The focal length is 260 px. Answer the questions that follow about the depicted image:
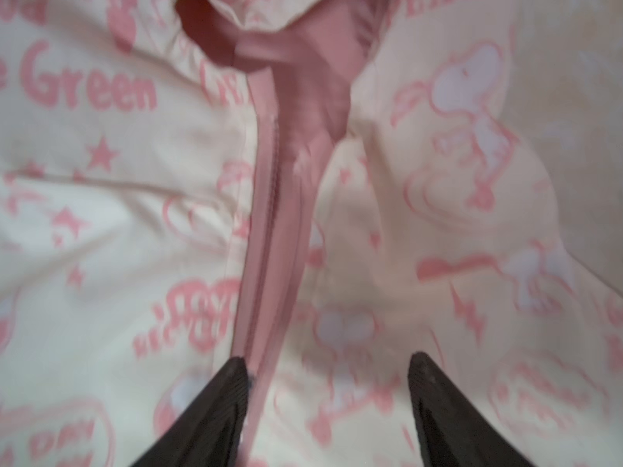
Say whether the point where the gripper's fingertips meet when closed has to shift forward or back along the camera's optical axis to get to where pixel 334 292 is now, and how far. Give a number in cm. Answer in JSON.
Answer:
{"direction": "forward", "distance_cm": 2.7}

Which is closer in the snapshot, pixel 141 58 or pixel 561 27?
pixel 141 58

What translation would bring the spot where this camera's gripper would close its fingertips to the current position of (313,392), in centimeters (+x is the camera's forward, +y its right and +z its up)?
(2.1, -0.4, -1.6)

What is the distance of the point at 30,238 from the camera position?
0.10m

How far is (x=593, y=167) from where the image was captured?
132mm

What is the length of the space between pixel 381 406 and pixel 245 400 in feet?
0.19

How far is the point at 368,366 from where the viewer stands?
4.77 inches

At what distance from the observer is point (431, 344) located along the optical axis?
0.386 feet

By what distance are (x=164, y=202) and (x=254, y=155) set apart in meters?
0.04

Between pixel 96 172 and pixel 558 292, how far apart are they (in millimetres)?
211

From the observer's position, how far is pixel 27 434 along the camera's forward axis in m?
0.10

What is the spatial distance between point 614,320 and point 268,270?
174 mm

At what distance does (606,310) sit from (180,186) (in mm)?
210

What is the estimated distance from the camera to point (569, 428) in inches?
4.46

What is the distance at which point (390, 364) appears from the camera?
11.8cm

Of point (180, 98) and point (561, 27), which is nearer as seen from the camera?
point (180, 98)

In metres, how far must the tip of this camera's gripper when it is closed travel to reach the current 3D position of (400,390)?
0.04

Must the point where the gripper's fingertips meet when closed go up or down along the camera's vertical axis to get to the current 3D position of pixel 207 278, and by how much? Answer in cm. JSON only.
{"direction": "up", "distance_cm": 3.2}

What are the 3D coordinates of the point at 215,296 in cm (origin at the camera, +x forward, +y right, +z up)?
(11.6, -4.1, -2.6)

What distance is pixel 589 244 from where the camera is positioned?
12.8 centimetres

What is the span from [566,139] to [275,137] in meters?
0.15

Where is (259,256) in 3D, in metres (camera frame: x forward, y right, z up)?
(0.119, -0.023, -0.010)

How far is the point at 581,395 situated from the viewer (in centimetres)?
11.6

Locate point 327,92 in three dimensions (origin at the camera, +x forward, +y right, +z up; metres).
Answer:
(0.128, 0.008, 0.065)

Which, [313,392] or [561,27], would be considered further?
[561,27]
